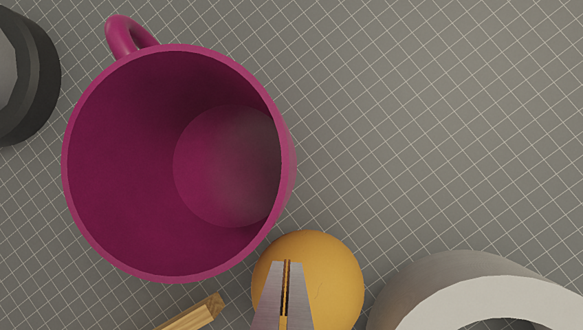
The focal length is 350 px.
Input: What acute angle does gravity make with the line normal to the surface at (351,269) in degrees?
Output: ~64 degrees.
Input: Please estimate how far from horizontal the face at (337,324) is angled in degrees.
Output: ~37 degrees.
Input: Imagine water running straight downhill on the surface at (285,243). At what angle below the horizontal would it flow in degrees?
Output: ~66 degrees.
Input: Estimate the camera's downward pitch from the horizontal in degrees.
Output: ~83 degrees.
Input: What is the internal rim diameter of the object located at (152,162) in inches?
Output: ~3.3 inches.
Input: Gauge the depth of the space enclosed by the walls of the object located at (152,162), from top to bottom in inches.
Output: ~3.1 inches.
